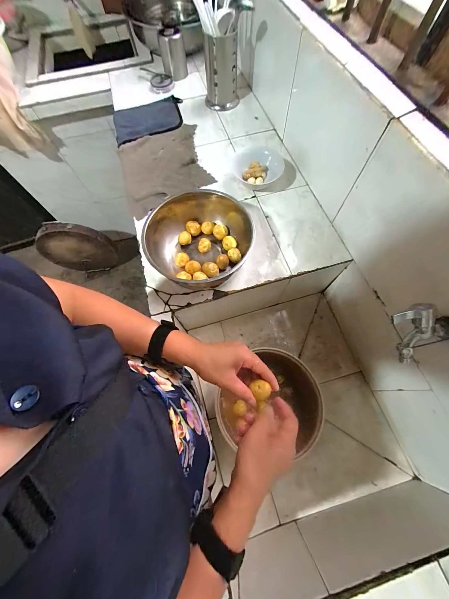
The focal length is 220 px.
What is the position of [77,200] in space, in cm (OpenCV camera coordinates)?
(-72.5, -49.0, 110.4)

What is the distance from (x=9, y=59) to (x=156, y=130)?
1.663 feet

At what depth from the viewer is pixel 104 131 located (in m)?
0.918

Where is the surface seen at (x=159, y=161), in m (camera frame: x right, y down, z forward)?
(-0.188, -0.396, 0.642)

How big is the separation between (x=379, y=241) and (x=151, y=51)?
3.455ft

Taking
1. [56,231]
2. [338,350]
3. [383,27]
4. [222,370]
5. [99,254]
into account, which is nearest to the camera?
[222,370]

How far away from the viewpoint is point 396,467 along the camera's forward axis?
51.0cm

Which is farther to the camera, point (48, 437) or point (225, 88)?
point (225, 88)

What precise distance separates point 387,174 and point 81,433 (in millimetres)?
562

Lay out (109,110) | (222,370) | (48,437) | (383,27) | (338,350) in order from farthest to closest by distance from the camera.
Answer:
(109,110), (338,350), (383,27), (222,370), (48,437)

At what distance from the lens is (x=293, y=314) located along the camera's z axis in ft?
2.235

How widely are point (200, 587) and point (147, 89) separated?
3.905 ft

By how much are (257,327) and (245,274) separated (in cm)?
20.6

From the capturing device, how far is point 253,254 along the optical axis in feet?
1.728

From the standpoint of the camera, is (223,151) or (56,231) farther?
(56,231)

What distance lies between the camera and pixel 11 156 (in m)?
0.872

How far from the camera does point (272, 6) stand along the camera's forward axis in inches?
21.85

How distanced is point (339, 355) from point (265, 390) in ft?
1.271

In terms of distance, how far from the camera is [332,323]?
2.136 ft

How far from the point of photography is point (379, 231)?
18.29 inches

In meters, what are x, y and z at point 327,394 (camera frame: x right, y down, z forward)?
(0.276, 0.254, 0.597)

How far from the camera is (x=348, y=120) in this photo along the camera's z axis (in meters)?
0.623

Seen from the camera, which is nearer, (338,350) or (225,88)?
(338,350)
